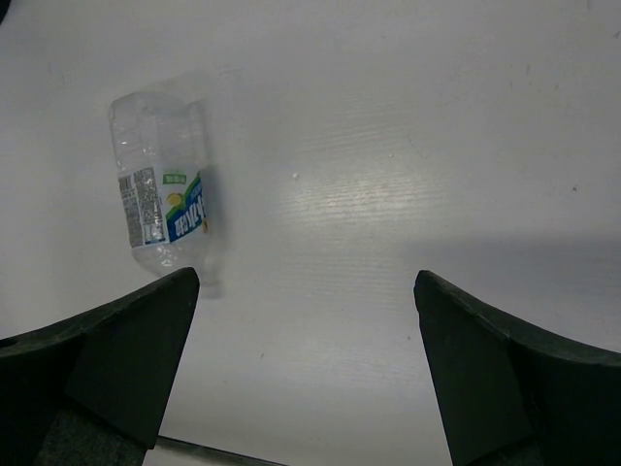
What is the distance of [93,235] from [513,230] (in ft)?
1.470

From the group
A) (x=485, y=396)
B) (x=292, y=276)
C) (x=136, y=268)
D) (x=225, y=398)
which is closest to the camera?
(x=485, y=396)

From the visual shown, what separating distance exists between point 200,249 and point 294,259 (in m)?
0.088

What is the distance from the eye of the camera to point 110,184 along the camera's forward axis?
17.06 inches

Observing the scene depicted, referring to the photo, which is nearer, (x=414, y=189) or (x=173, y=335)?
(x=173, y=335)

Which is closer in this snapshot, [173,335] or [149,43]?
[173,335]

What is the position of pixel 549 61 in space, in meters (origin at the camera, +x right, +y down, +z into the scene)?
(0.155, -0.113, 0.253)

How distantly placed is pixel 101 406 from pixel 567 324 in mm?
284

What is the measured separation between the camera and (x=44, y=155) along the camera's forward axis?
0.478 m

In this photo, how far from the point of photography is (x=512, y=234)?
271 millimetres

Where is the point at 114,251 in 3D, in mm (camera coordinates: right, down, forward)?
(-238, 25, 440)

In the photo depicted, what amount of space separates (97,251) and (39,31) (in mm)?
280

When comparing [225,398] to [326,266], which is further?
[225,398]

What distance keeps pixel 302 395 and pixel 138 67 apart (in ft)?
1.229

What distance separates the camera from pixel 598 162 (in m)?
0.247

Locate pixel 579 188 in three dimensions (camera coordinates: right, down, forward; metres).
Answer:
(0.175, -0.028, 0.252)

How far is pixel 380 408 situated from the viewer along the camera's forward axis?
1.060 ft

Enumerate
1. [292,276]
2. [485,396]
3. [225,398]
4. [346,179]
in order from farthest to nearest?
1. [225,398]
2. [292,276]
3. [346,179]
4. [485,396]

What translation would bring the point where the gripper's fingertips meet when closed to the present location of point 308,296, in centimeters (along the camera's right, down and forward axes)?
(-0.4, 4.0, 19.3)

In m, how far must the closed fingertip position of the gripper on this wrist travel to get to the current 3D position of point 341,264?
0.180

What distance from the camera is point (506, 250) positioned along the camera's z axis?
0.274 m

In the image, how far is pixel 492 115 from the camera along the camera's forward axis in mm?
270

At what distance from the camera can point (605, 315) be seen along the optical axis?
9.92 inches

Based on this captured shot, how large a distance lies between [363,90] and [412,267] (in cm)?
14.7

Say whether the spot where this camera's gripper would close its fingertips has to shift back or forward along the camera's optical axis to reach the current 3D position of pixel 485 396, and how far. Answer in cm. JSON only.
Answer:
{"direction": "back", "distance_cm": 6.5}

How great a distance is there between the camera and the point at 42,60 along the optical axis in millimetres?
464

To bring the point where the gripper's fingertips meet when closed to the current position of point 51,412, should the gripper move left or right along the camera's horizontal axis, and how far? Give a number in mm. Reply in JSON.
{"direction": "left", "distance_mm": 46}
